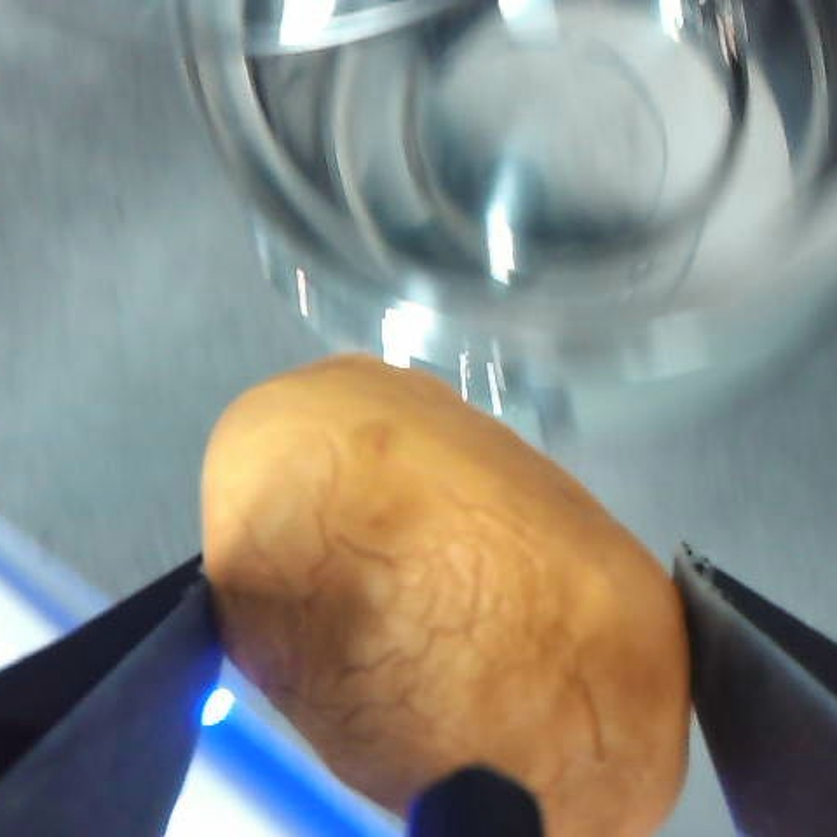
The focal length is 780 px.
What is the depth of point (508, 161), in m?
0.329
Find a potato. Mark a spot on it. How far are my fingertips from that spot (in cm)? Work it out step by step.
Where the fingertips would meet: at (464, 567), depth ≈ 13.4 cm
Potato: at (429, 597), depth ≈ 9.7 cm
Ahead = object depth - fingertip depth = 9.7 - 13.4 = -3.7 cm
Right of the fingertips ≈ -0.4 cm
Down from the fingertips ≈ -0.3 cm
Total distance = √(ahead² + right² + down²) = √((-3.7)² + (-0.4)² + (-0.3)²) = 3.7 cm
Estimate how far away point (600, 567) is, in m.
0.104
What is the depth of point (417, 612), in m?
0.097
